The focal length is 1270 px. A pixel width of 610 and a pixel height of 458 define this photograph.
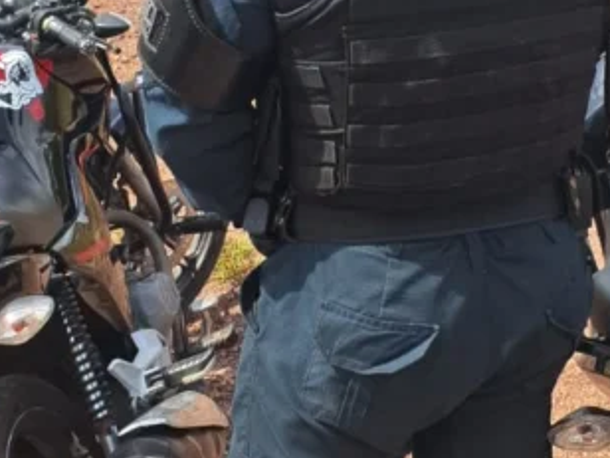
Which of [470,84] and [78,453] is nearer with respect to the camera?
[470,84]

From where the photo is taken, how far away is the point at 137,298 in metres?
3.05

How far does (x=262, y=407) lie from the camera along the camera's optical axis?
190 cm

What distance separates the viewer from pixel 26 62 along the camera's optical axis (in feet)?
9.16

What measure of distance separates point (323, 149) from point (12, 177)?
3.07ft

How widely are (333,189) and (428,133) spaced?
0.51ft

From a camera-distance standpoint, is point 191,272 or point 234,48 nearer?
point 234,48

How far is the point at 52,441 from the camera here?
2411 mm

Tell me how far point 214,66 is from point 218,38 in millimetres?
44

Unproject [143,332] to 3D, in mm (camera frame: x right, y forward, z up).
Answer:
(-348, 2751, -223)

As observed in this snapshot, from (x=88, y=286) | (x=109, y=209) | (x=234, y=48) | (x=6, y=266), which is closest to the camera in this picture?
(x=234, y=48)

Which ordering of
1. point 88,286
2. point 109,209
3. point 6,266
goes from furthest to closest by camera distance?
point 109,209 > point 88,286 > point 6,266

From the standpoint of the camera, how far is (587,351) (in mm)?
2124

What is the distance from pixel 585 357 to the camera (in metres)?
2.15

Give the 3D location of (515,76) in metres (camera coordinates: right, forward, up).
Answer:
(0.29, 1.75, 0.21)

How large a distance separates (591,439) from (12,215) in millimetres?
1131

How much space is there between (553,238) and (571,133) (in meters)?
0.16

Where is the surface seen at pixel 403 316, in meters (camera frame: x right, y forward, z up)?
(0.14, 1.76, -0.12)

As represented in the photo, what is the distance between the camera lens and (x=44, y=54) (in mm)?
2941

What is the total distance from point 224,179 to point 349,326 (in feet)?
0.99

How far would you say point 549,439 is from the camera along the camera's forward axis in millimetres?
2008

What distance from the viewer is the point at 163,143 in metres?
1.89

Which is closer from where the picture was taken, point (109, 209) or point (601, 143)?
point (601, 143)
